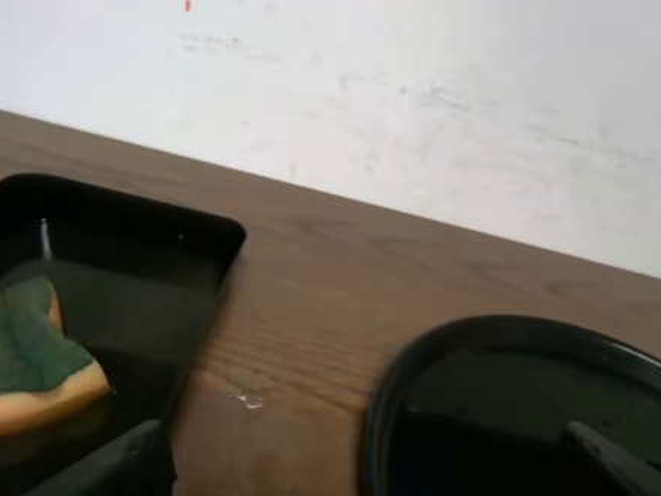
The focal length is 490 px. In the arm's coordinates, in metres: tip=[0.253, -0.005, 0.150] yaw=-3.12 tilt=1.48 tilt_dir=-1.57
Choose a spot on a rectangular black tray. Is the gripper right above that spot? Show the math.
Rectangular black tray: pixel (135, 255)
Going straight down, the gripper lands: below the picture
Error right in the picture ≈ -0.147 m
Error up in the picture ≈ 0.279 m
Picture right, in the arm's axes = (cos(yaw), sin(yaw)) = (cos(-3.12), sin(-3.12)) = (-1.000, -0.022)
Picture up, in the arm's axes = (-sin(yaw), cos(yaw)) = (0.022, -1.000)
Move = error right × picture right + error up × picture up = -0.147 × (-1.000, -0.022) + 0.279 × (0.022, -1.000) = (0.153, -0.276) m
New position = tip + move = (0.253, -0.005) + (0.153, -0.276) = (0.406, -0.281) m
Length of the move = √(0.153² + (-0.276)²) = 0.316 m
Lined up (within 0.02 m)? 0.316 ≥ 0.02, so no
